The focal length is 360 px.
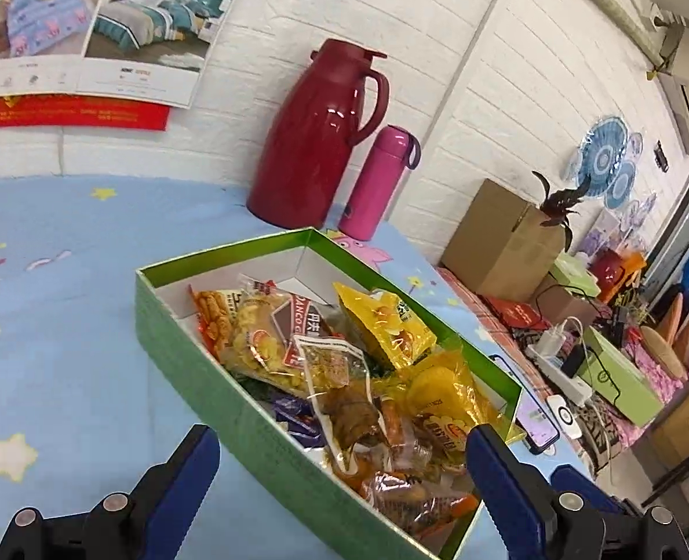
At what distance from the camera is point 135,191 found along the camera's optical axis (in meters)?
0.474

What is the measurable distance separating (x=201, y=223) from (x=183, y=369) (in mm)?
297

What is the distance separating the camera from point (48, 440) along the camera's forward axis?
15.8 cm

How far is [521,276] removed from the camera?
2.733 ft

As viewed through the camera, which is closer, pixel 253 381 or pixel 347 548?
pixel 347 548

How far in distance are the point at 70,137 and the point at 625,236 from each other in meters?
1.890

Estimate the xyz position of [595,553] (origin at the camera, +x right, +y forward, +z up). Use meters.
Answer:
(0.052, 0.042, -0.052)

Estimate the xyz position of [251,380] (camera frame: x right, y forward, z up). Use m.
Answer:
(-0.060, 0.217, -0.063)

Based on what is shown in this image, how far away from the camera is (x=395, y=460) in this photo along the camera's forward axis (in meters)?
0.200

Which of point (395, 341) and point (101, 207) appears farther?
point (101, 207)

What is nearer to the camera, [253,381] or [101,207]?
[253,381]

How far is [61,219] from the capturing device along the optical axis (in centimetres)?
35.3

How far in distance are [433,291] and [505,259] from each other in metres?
0.331

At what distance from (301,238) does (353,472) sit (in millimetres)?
266

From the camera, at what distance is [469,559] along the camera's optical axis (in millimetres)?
199

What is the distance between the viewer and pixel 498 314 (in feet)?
2.502

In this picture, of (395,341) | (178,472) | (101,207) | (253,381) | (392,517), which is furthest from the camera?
(101,207)

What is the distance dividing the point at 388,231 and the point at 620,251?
53.24 inches

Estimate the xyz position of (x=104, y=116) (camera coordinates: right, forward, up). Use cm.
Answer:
(-36.5, 42.0, 27.1)

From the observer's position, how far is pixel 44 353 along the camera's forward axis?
208mm

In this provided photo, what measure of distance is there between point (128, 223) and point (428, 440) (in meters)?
0.425

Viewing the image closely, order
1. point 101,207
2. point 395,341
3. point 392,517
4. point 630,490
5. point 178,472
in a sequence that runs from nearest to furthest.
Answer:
point 178,472, point 392,517, point 395,341, point 101,207, point 630,490

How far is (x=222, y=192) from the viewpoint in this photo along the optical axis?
0.569m
